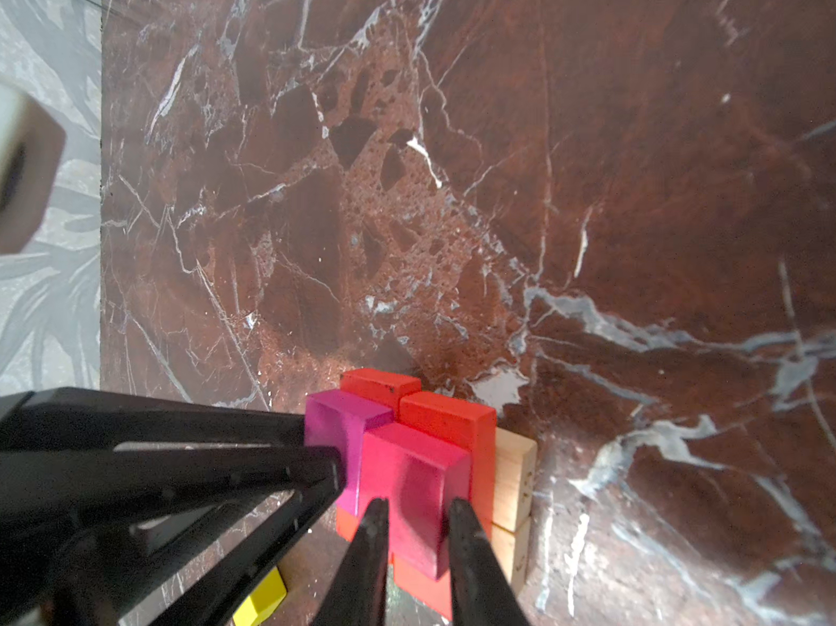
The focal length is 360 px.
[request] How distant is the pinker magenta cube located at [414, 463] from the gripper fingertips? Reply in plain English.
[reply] The gap from the gripper tips to the pinker magenta cube located at [414, 463] is around 0.5 inches.
